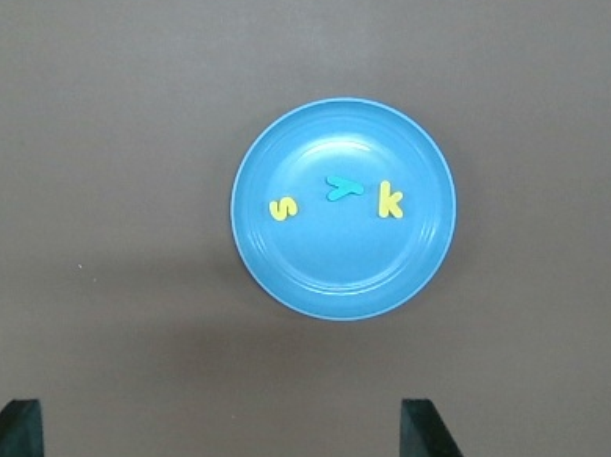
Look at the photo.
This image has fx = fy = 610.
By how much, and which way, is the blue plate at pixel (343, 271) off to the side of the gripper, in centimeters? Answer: right: 8.4
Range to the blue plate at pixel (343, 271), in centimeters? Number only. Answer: 55.3
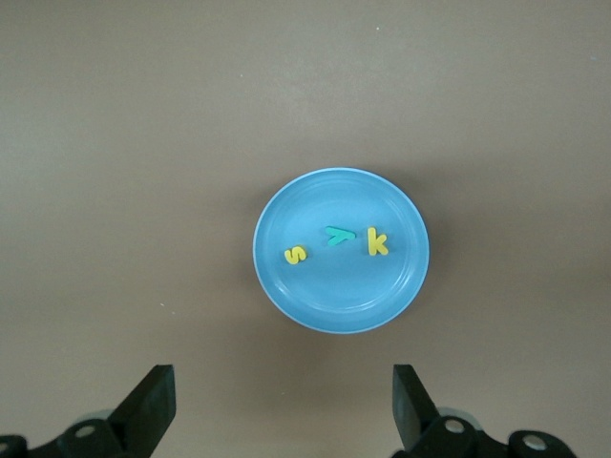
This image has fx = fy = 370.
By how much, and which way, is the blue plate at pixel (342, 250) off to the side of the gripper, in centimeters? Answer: right: 4.9
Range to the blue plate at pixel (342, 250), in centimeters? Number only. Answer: 43.2
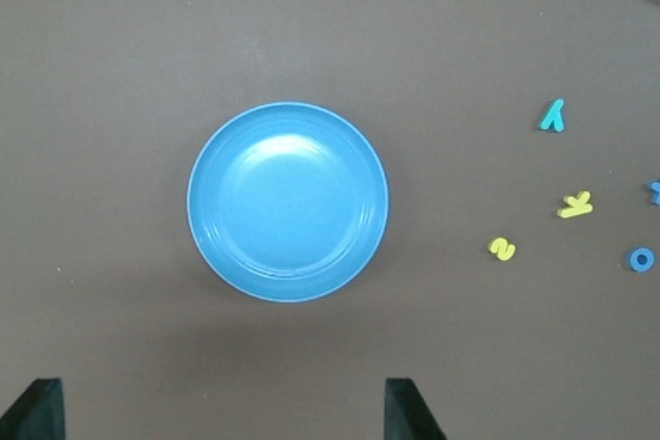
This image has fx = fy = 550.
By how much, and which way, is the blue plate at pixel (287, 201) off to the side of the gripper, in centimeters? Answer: right: 3.7
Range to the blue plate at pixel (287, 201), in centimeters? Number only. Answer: 55.2
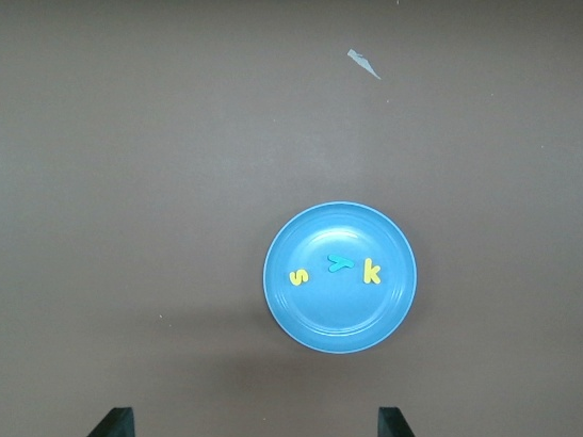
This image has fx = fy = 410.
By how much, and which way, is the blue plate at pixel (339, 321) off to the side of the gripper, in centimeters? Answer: right: 8.4
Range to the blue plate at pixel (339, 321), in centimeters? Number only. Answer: 55.3
